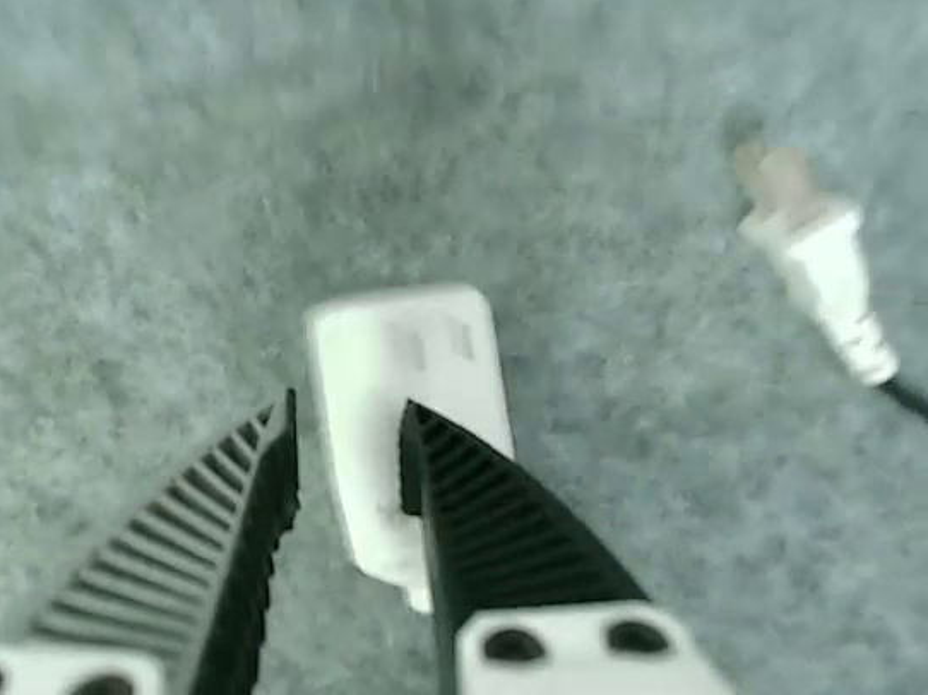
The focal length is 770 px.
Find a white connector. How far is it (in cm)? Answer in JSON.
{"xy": [803, 225], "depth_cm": 14.6}
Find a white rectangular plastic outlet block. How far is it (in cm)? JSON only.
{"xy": [389, 348], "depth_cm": 14.2}
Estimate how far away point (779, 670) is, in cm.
16.0
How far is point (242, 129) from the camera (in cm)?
15.9
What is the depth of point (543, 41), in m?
0.161
